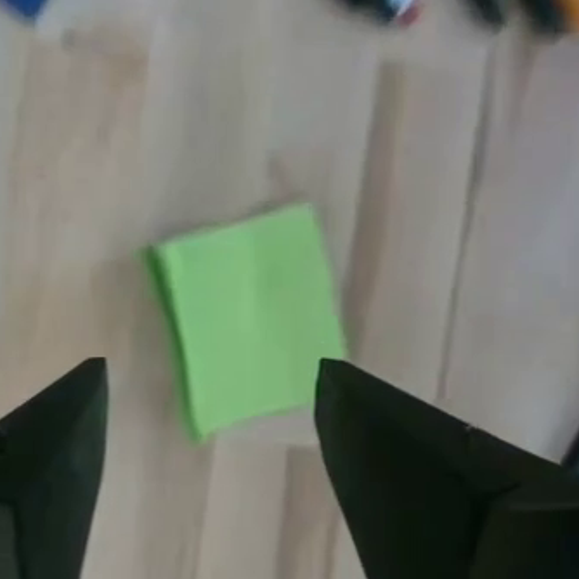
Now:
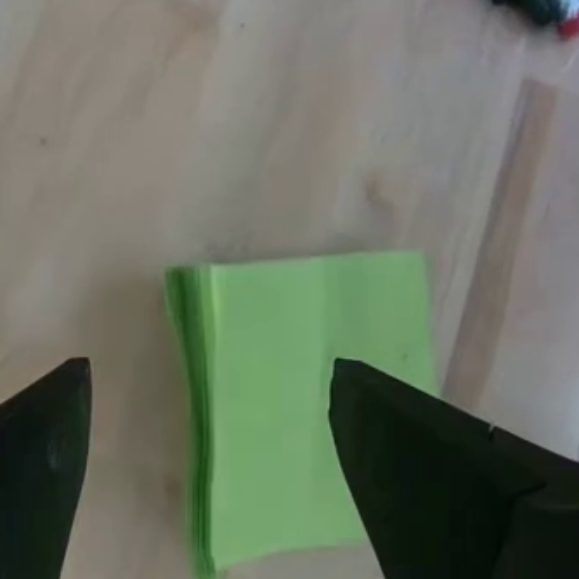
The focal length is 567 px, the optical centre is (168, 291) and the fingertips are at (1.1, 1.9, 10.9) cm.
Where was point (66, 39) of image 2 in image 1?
[43, 99]
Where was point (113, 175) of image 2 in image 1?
[94, 188]
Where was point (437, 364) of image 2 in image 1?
[336, 277]
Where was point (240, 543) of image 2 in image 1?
[218, 416]
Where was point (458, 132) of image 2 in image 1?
[334, 110]
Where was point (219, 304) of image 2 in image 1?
[178, 270]
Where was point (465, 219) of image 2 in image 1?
[346, 172]
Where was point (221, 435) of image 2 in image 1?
[193, 351]
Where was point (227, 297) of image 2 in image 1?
[183, 264]
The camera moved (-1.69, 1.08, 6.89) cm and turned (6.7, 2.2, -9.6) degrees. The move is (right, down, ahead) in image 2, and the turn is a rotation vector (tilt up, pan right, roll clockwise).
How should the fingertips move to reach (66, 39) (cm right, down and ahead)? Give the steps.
Same point in image 1: (43, 99)
Lens distortion: small
With the camera's turn undone = (43, 99) rotated by (-6.7, -2.2, 9.6) degrees = (52, 150)
Parallax in y = 150 − 39 = 111 px
Pixels from centre = 150 − 291 = -141 px
Depth = (focal length × move down − pixels from centre × move ahead) ÷ parallax = (567 × 1.08 − (-141) × 6.89) ÷ 111 = (612.36 − (-971.49)) ÷ 111 = 1583.85 ÷ 111 = 14.3 cm
Right of the camera = (x − centre x) × depth ÷ focal length = (66 − 168) × 14.3 ÷ 567 = -2.6 cm
Down from the camera = (y − centre y) × depth ÷ focal length = (39 − 291) × 14.3 ÷ 567 = -6.4 cm
Offset = (right, down, depth) − fingertips = (-2.6, -6.4, 14.3) − (1.1, 1.9, 10.9) = (-3.7, -8.3, 3.4) cm
Between the fingers? no
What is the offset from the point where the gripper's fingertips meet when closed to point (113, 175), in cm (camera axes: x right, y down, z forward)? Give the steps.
Same point in image 1: (94, 188)
Lens distortion: small
With the camera's turn undone = (94, 188) rotated by (-6.7, -2.2, 9.6) degrees = (86, 242)
Parallax in y = 242 − 175 = 67 px
Pixels from centre = 242 − 291 = -49 px
Depth = (focal length × move down − pixels from centre × move ahead) ÷ parallax = (567 × 1.08 − (-49) × 6.89) ÷ 67 = (612.36 − (-337.61)) ÷ 67 = 949.97 ÷ 67 = 14.2 cm
Right of the camera = (x − centre x) × depth ÷ focal length = (113 − 168) × 14.2 ÷ 567 = -1.4 cm
Down from the camera = (y − centre y) × depth ÷ focal length = (175 − 291) × 14.2 ÷ 567 = -2.9 cm
Offset = (right, down, depth) − fingertips = (-1.4, -2.9, 14.2) − (1.1, 1.9, 10.9) = (-2.5, -4.8, 3.3) cm
Between the fingers? no
